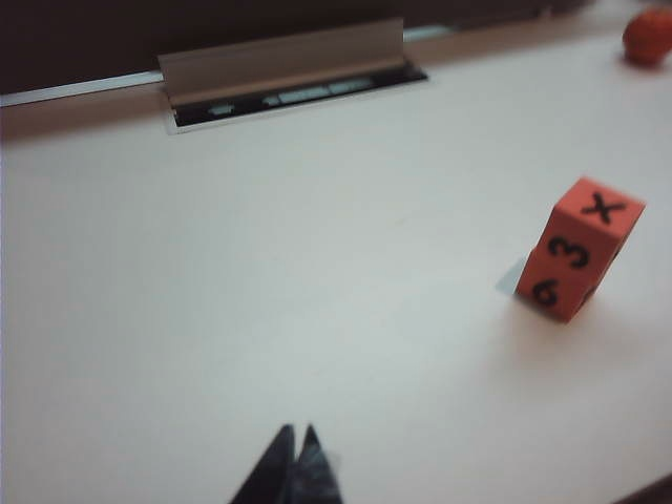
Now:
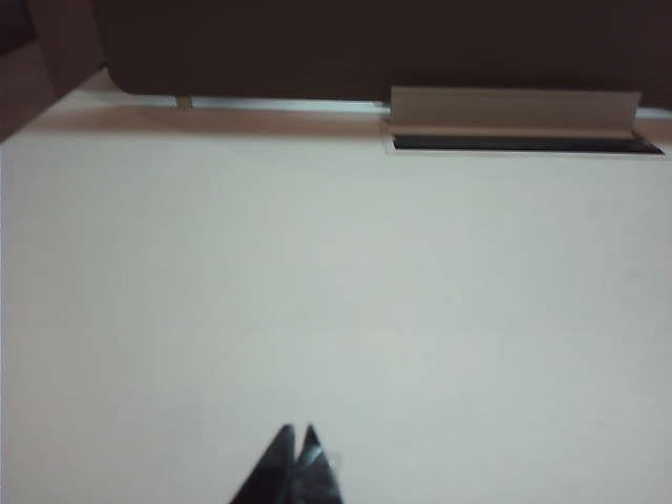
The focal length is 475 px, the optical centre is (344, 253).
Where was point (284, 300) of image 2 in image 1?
[79, 344]
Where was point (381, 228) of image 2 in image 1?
[173, 228]
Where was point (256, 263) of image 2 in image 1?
[42, 308]
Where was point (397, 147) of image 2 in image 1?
[179, 124]
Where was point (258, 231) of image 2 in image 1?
[38, 268]
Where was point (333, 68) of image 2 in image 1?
[85, 45]
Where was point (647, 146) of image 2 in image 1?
[416, 71]
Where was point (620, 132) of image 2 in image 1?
[391, 61]
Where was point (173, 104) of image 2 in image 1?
out of view
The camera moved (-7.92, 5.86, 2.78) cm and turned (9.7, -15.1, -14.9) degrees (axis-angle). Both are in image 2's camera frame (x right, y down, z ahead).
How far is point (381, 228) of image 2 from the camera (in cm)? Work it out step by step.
Same point in image 1: (173, 228)
Lens distortion: small
Without the rotation = (173, 228) rotated by (-9.7, 15.1, 14.9) degrees = (305, 282)
Parallax in x = 305 - 381 = -76 px
Pixels from centre = 305 - 344 = -39 px
Depth = (focal length * move right - pixels from centre * move ahead) / parallax = (475 * (-7.92) - (-39) * 2.78) / (-76) = (-3762 - (-108.42)) / (-76) = -3653.58 / (-76) = 48.1 cm
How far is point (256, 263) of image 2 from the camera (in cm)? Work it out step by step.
Same point in image 1: (42, 308)
Lens distortion: small
Without the rotation = (42, 308) rotated by (-9.7, 15.1, 14.9) degrees = (178, 322)
Parallax in x = 178 - 256 = -78 px
Pixels from centre = 178 - 344 = -166 px
Depth = (focal length * move right - pixels from centre * move ahead) / parallax = (475 * (-7.92) - (-166) * 2.78) / (-78) = (-3762 - (-461.48)) / (-78) = -3300.52 / (-78) = 42.3 cm
